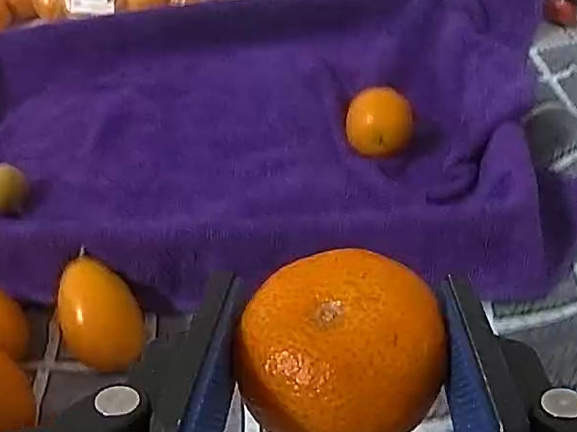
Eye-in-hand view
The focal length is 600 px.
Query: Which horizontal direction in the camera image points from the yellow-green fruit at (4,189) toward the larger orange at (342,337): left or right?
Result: right
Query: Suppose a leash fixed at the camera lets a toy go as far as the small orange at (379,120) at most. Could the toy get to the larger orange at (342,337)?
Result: yes
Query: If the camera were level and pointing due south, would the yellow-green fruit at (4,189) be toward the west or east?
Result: east
